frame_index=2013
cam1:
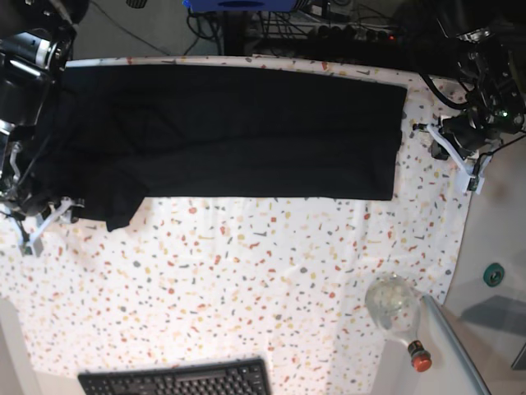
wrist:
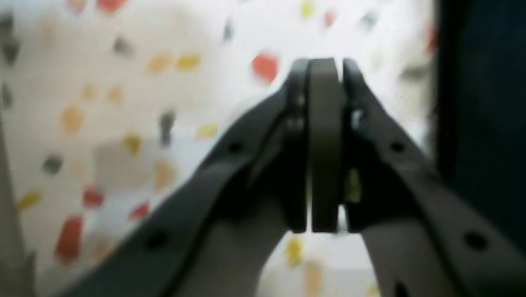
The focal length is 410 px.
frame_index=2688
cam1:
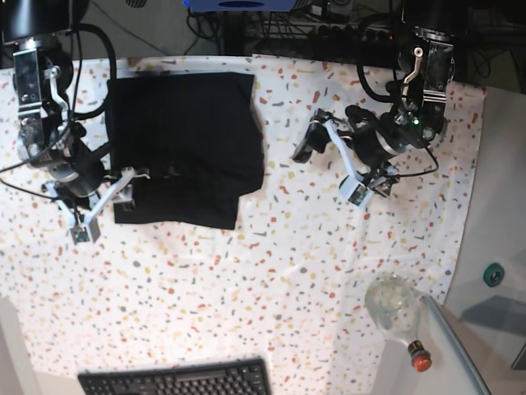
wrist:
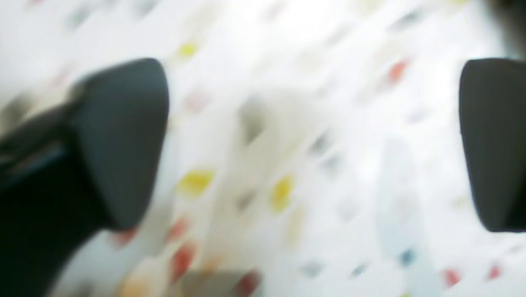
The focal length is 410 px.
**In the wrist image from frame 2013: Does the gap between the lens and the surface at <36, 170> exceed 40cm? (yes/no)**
no

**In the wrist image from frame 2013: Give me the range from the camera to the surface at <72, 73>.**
The z-distance from the camera to the surface at <72, 73> is 17.3cm.

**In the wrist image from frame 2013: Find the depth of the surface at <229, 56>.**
The camera is separated from the surface at <229, 56> by 16.6cm.

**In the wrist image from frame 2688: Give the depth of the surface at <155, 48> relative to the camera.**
The image puts the surface at <155, 48> at a depth of 16.0cm.

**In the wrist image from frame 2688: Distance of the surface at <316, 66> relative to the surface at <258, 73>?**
From the surface at <258, 73> to the surface at <316, 66> it is 2.3cm.

